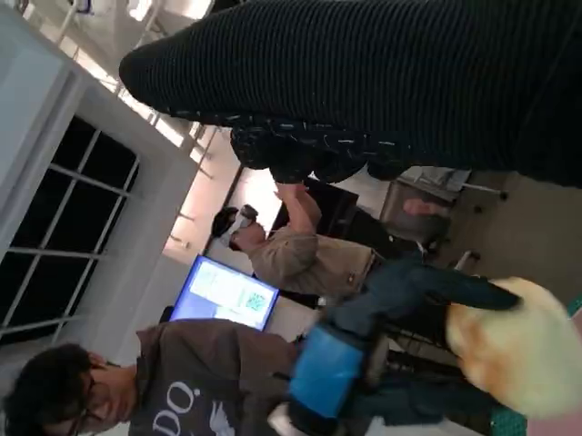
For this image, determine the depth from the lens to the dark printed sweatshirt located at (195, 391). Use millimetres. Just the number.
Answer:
729
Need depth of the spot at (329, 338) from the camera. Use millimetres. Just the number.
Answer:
232
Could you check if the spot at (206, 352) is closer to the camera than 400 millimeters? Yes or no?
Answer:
No.
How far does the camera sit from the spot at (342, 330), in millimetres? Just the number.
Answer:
230
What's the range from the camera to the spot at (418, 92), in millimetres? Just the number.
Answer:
113
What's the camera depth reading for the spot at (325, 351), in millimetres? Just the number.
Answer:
234
